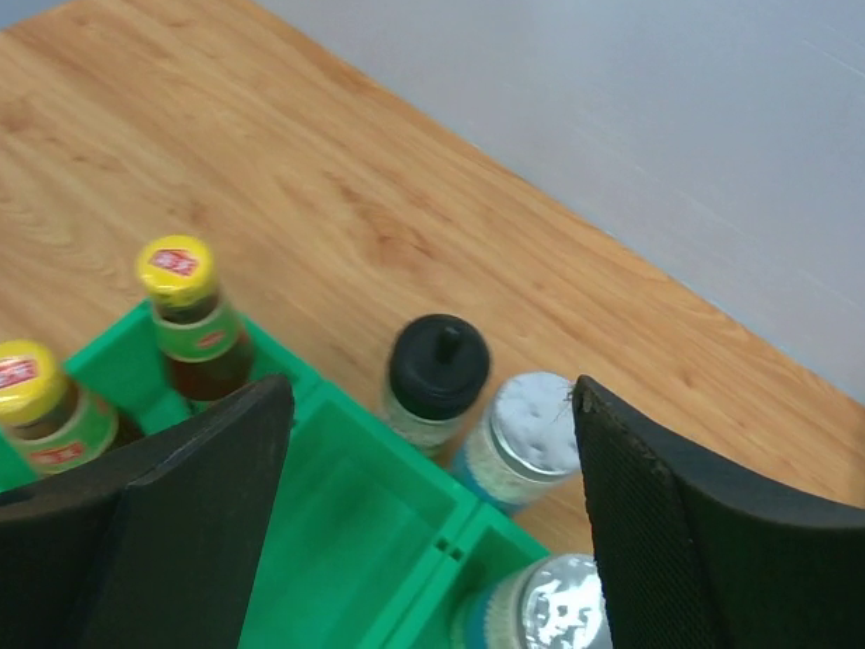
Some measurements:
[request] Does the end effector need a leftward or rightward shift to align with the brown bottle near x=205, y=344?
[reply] left
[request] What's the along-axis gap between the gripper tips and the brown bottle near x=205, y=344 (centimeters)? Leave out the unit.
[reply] 10.1
